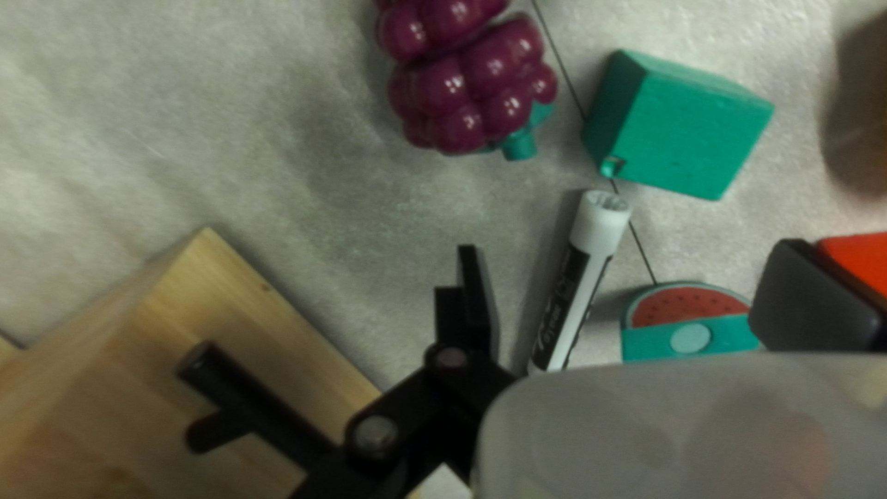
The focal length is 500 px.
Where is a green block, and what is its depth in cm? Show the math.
Location: (676, 124)
Endpoints: (593, 105), (750, 151)
Size in the image = √((750 − 593)² + (151 − 105)²) = 164 px
Real size ≈ 4.9 cm
Distance = focal length × real size / size in the image = 500 × 4.9 / 164 = 14.9 cm
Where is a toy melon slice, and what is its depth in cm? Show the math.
Location: (679, 302)
Endpoints: (627, 309), (739, 294)
Size in the image = √((739 − 627)² + (309 − 294)²) = 113 px
Real size ≈ 4.4 cm
Distance = focal length × real size / size in the image = 500 × 4.4 / 113 = 19.5 cm
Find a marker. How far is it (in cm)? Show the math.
Location: (605, 210)
Endpoints: (556, 278), (596, 291)
Size in the image = √((596 − 556)² + (291 − 278)²) = 42 px
Real size ≈ 1.6 cm
Distance = focal length × real size / size in the image = 500 × 1.6 / 42 = 19.0 cm
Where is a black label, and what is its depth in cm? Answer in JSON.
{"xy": [574, 262], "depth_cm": 19.3}
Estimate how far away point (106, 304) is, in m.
0.20
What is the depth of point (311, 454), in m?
0.15
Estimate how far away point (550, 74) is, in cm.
13.7
